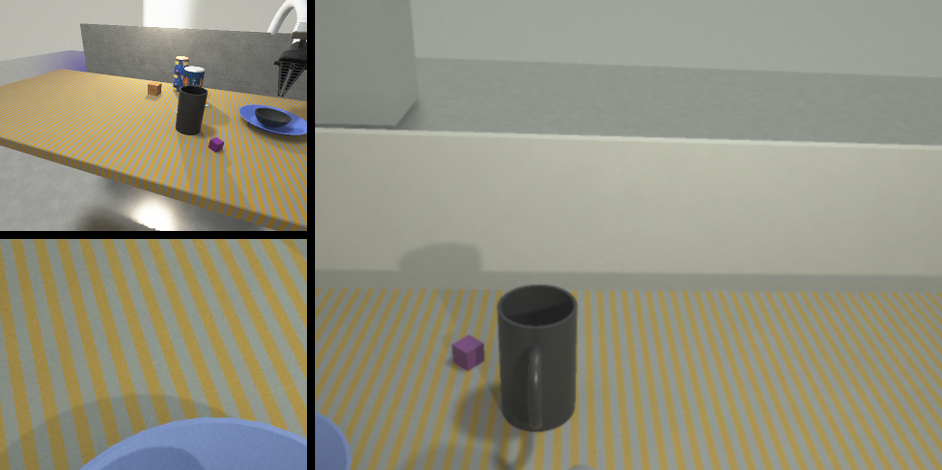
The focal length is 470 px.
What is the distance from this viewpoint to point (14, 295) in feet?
1.047

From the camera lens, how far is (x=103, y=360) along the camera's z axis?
284mm

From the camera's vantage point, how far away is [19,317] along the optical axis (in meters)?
0.309

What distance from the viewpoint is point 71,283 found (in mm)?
320

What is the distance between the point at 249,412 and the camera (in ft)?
0.830
